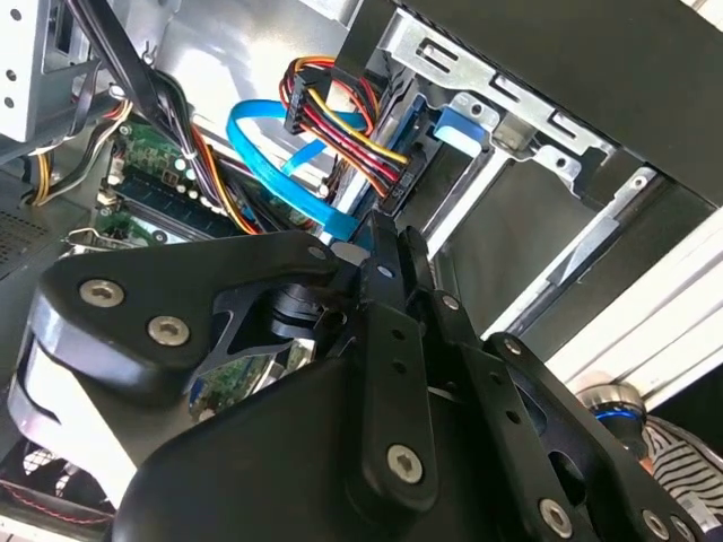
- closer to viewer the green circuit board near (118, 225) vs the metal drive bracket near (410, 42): the metal drive bracket
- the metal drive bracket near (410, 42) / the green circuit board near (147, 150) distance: 252 mm
